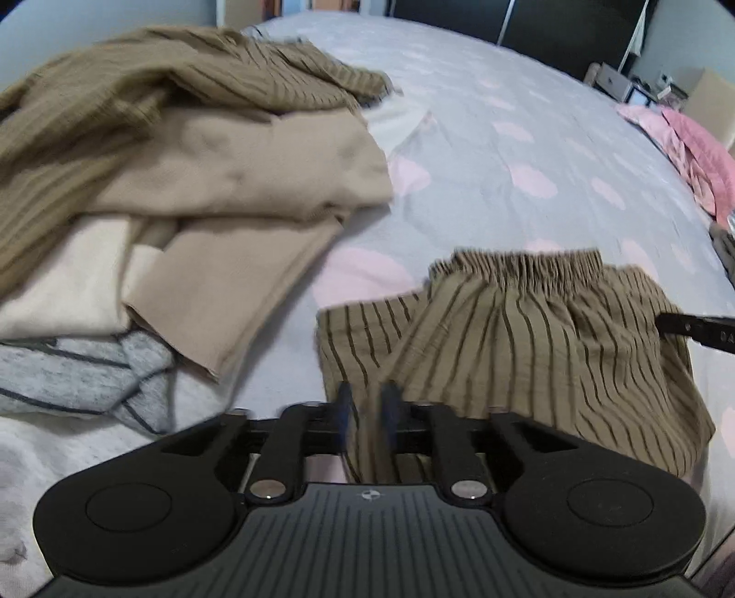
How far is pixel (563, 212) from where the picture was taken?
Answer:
341 millimetres
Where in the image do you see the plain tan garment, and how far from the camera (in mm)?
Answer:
(257, 170), 176 millimetres
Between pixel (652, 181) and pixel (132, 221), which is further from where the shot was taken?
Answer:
pixel (652, 181)
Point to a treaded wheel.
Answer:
no treaded wheel in view
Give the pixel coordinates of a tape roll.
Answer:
not in frame
